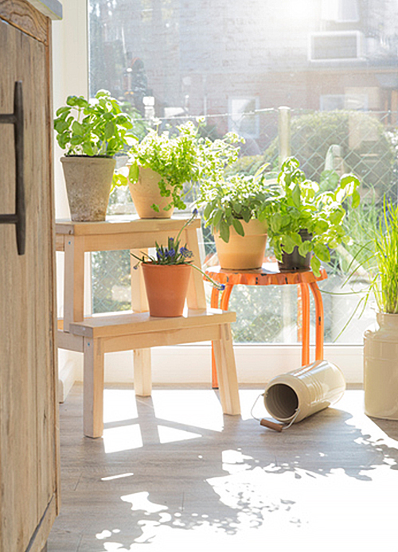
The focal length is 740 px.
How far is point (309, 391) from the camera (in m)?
2.623
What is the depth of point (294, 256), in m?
2.803
